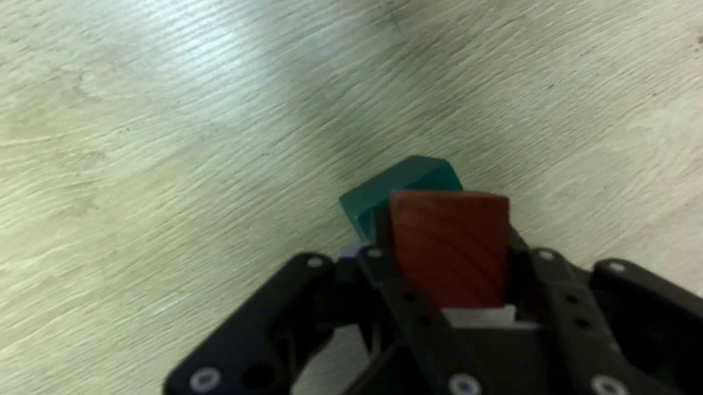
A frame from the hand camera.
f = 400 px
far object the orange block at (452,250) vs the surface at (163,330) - The surface at (163,330).
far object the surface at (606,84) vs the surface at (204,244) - The surface at (606,84).
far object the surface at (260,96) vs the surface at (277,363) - The surface at (260,96).
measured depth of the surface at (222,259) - 0.213 meters.
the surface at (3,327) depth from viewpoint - 0.199 meters.
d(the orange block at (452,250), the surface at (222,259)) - 0.129 meters.
